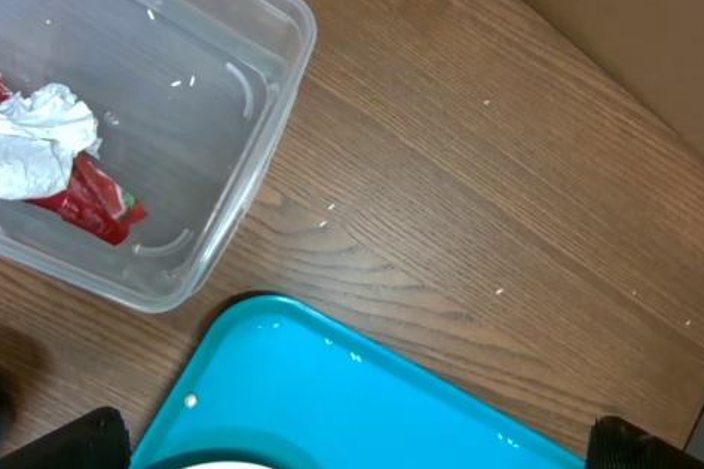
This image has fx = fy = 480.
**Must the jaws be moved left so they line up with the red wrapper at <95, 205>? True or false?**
true

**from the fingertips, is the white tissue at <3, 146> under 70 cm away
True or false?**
true

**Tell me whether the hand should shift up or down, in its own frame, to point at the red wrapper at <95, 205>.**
down

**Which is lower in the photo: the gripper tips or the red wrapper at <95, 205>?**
the gripper tips

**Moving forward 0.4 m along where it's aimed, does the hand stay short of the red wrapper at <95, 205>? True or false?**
false

